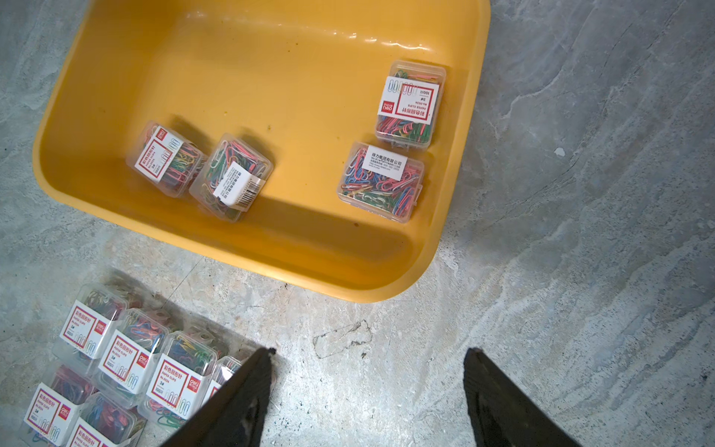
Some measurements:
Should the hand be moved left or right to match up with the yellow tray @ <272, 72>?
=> Left.
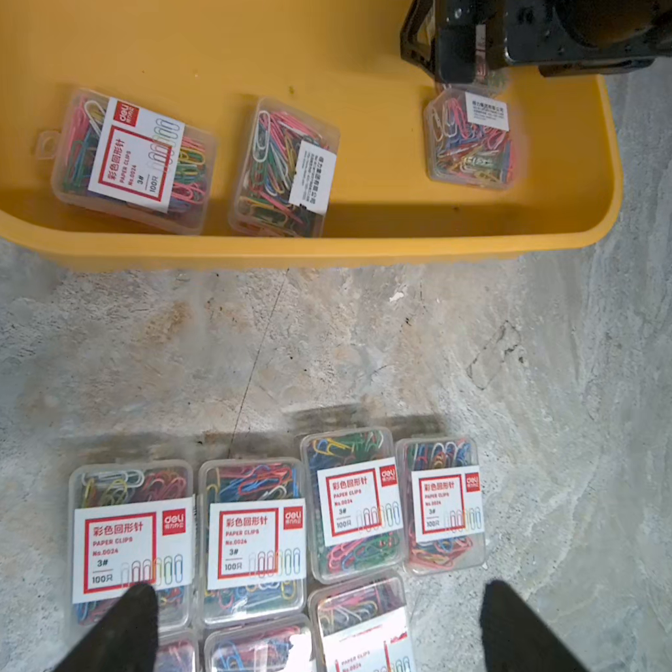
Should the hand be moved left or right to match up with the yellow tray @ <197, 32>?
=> Left.
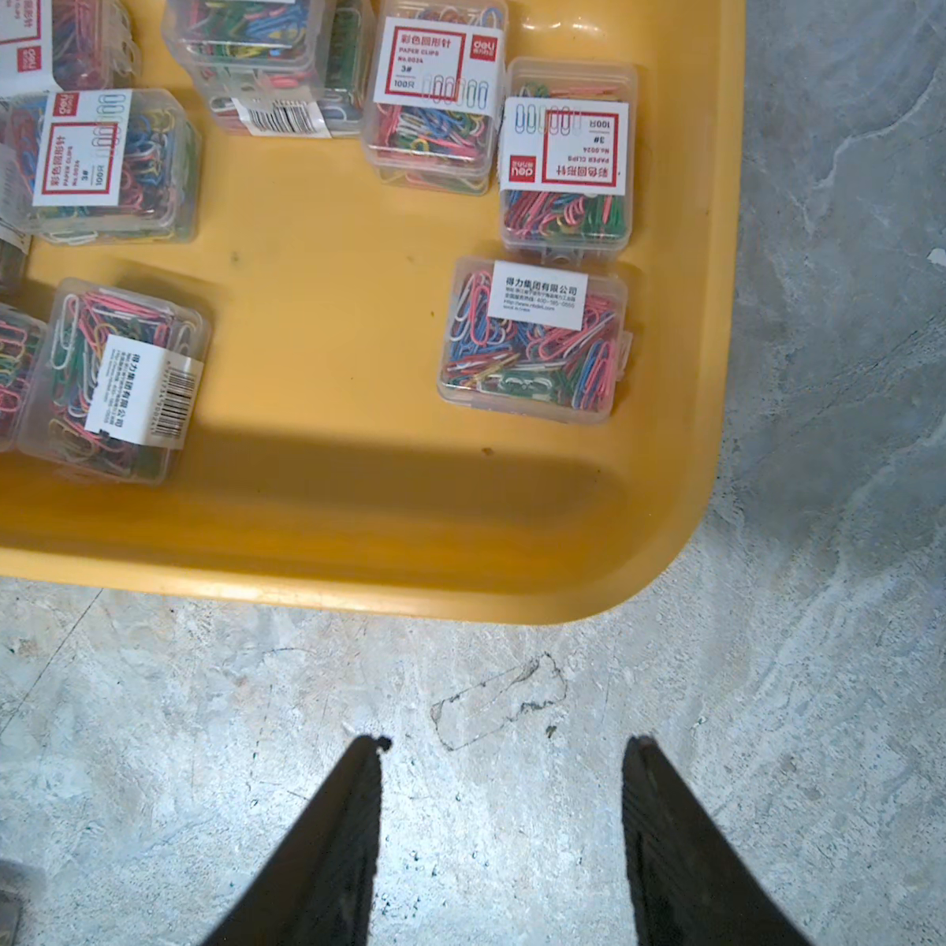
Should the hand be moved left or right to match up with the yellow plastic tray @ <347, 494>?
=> Left.
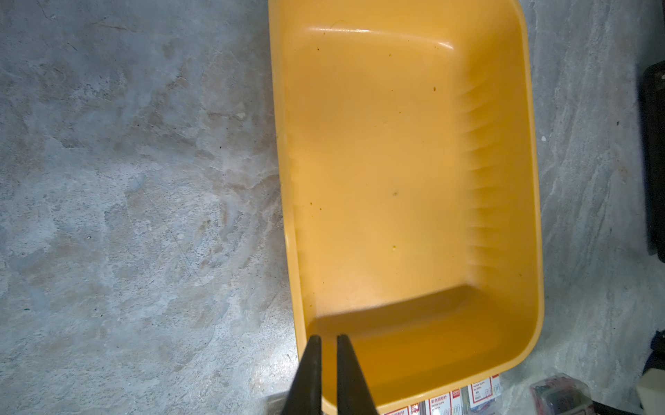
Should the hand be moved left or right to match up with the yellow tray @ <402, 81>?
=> Right.
